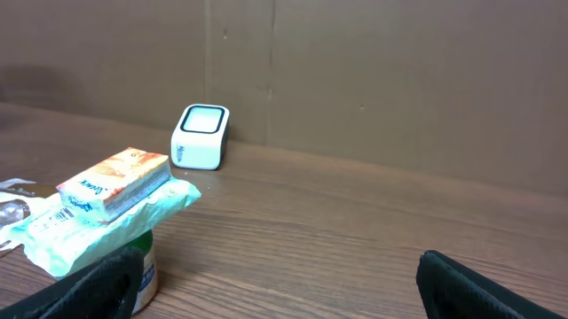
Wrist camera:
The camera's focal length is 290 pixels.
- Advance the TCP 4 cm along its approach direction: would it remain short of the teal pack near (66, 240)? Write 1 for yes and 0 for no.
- 1
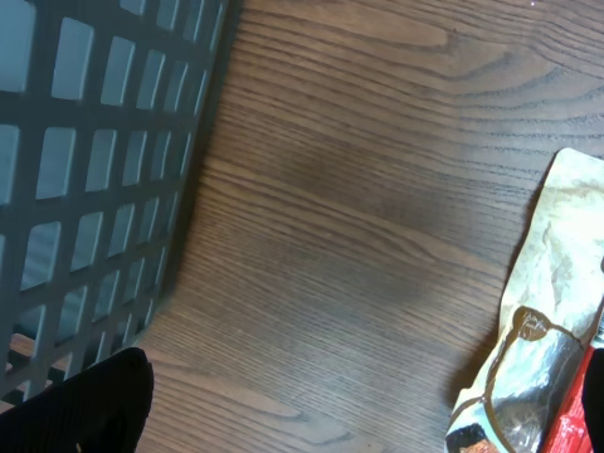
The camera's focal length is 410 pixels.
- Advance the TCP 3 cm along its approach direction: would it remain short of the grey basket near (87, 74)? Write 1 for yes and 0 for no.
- 1
